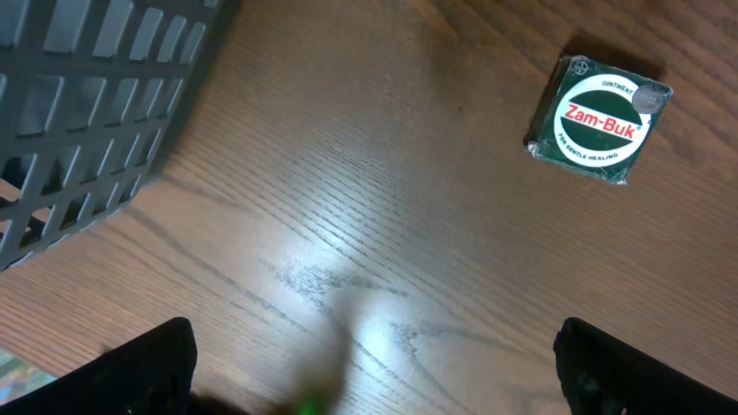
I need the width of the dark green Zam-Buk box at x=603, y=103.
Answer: About 6.5 centimeters across.
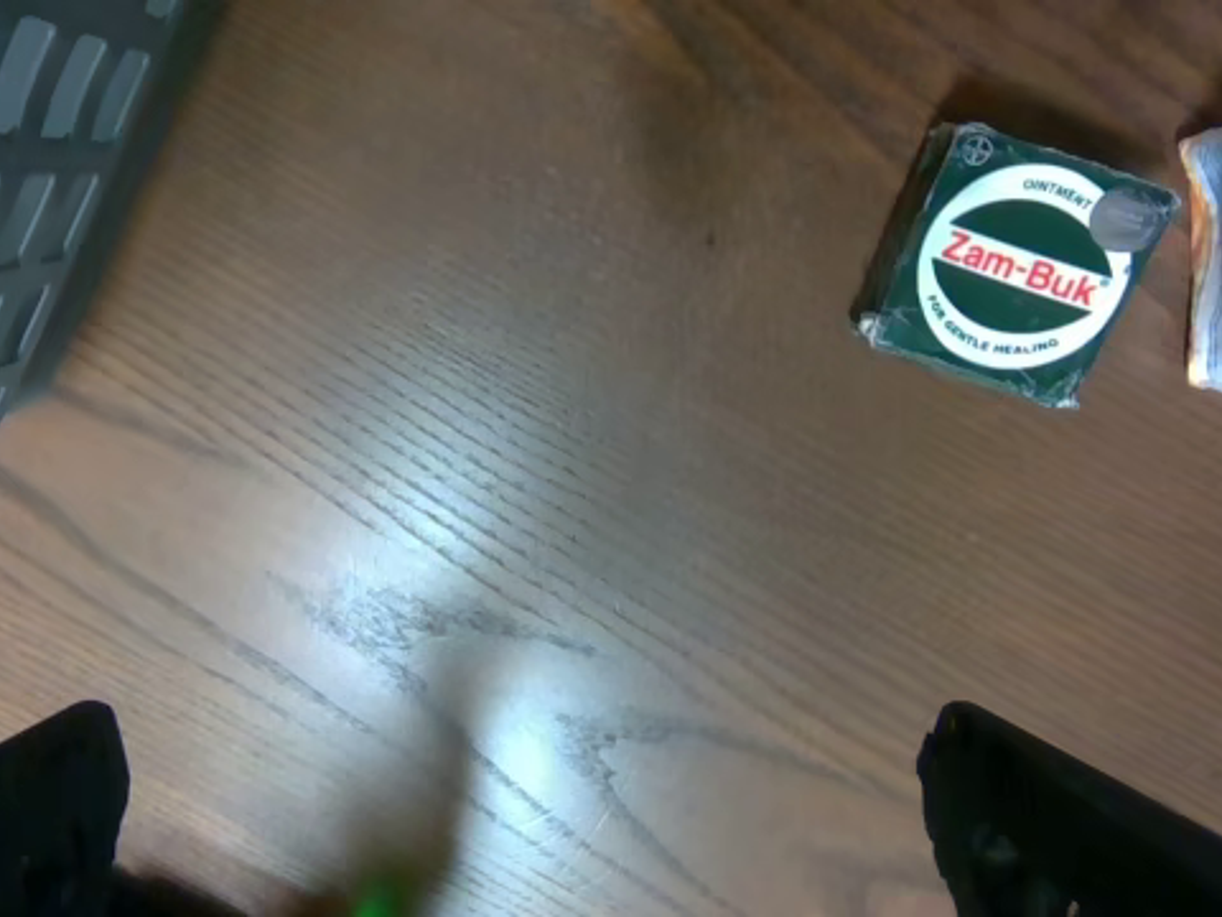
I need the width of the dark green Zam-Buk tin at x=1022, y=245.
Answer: About 6.5 centimeters across.
